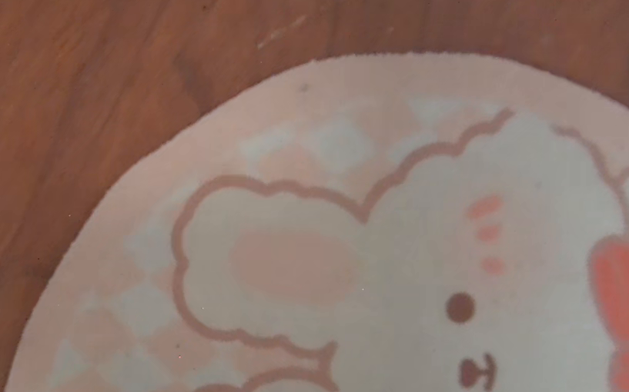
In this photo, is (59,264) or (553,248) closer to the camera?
(59,264)

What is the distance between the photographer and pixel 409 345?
0.116 meters

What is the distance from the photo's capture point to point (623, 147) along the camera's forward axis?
13.6cm

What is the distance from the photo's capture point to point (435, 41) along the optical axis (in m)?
0.129

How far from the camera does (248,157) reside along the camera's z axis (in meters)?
0.112

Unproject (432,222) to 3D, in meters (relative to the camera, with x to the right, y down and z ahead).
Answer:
(0.023, 0.006, 0.121)

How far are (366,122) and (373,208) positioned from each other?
1.7 centimetres

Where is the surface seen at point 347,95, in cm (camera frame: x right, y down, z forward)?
(0.5, -1.9, 12.0)

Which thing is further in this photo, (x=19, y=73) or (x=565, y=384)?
(x=565, y=384)

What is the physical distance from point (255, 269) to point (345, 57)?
0.152 feet

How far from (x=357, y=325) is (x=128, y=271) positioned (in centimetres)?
4.9

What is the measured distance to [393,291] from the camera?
0.383 feet

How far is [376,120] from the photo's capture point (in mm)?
121

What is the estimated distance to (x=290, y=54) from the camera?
120 millimetres

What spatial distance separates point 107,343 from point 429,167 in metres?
0.076

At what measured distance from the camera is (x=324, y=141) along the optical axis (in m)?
0.117

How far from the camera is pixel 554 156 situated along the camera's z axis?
0.430ft

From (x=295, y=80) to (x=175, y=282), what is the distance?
4.7 cm

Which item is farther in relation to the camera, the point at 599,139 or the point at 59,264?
the point at 599,139

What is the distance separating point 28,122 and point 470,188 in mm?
94

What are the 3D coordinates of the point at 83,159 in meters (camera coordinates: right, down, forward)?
(-0.048, -0.008, 0.104)
